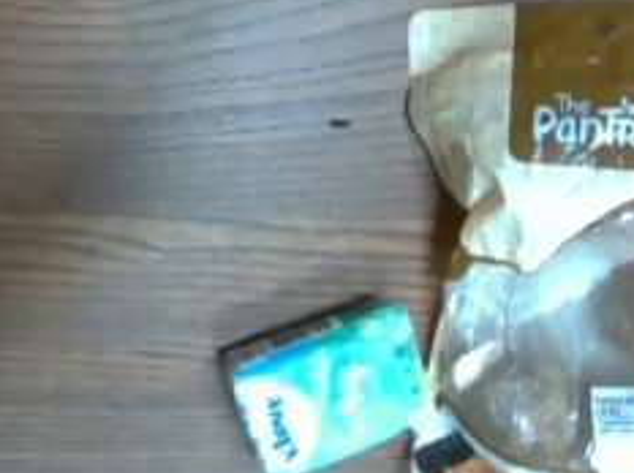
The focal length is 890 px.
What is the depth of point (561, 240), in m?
0.339
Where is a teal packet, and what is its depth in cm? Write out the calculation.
Position in the image: (327, 379)
Opposite edges: (243, 421), (417, 352)
Size in pixels = sqrt((417 - 243)**2 + (421 - 352)**2) = 187 px
Physical size ~ 7.5 cm
Depth = focal length * physical size / size in pixels = 890 * 7.5 / 187 = 35.7 cm
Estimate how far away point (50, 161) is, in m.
0.352
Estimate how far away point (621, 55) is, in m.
0.338
